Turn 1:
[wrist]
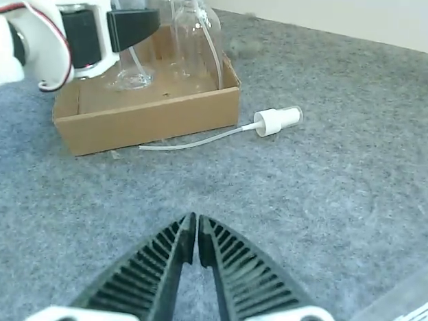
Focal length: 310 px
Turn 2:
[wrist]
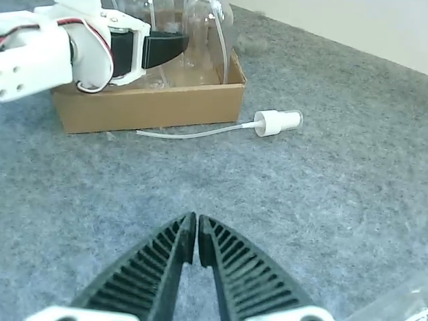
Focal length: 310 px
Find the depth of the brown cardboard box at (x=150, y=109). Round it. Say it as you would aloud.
Twenty-six centimetres.
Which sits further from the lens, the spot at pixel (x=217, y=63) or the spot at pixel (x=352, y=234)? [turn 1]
The spot at pixel (x=217, y=63).
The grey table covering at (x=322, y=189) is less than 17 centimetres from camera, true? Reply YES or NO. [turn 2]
NO.
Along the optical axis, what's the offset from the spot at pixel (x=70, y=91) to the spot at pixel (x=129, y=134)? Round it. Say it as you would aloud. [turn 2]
Four centimetres.
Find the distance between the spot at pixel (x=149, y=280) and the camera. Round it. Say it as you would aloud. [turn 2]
Nine centimetres.
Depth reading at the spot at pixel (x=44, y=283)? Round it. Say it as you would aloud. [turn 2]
Eighteen centimetres.
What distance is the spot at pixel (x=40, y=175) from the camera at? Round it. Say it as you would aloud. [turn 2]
Twenty-four centimetres.
